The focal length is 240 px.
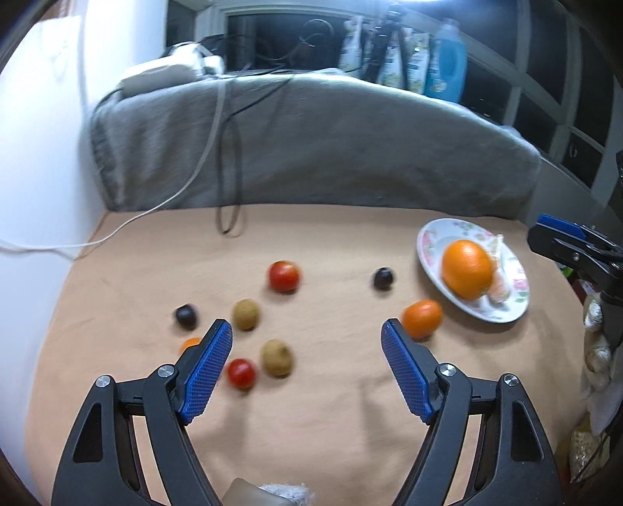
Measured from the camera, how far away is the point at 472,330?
211mm

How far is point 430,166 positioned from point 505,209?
0.240 m

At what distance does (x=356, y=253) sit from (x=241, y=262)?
137 millimetres

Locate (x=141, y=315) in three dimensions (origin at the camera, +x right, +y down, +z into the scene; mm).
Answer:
(-171, 58, 199)

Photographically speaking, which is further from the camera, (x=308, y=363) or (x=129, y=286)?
(x=129, y=286)

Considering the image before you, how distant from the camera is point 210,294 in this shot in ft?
0.752

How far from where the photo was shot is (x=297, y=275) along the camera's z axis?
234 mm

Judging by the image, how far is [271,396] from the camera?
165 millimetres

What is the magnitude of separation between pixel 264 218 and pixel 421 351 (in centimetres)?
27.6

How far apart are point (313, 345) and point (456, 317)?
6.45 inches

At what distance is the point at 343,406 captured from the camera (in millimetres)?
161

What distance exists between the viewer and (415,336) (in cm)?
19.8

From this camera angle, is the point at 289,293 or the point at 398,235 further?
the point at 398,235

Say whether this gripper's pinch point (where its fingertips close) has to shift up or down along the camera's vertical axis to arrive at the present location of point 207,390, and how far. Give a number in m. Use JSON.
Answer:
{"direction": "down", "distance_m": 0.018}

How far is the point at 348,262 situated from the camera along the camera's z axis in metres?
0.276

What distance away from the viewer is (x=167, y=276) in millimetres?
238

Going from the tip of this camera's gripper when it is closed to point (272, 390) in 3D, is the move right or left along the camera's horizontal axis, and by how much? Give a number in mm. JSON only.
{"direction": "left", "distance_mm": 28}

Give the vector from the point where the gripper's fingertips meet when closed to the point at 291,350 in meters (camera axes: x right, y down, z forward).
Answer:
(-0.014, 0.045, 0.065)

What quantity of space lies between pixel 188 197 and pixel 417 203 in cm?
37.1

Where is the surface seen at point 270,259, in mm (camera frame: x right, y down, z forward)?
(-42, 1, 269)

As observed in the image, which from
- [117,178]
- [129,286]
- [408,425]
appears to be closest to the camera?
[408,425]

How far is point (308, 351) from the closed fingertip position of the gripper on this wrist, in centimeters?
8.0

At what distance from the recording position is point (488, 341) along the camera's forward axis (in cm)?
19.7

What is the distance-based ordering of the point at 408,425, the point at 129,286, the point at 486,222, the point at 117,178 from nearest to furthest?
the point at 408,425 → the point at 129,286 → the point at 117,178 → the point at 486,222

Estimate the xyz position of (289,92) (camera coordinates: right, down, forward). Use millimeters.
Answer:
(-22, -200, 239)

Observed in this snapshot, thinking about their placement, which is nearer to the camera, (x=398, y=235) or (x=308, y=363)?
(x=308, y=363)

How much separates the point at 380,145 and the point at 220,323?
0.986 ft
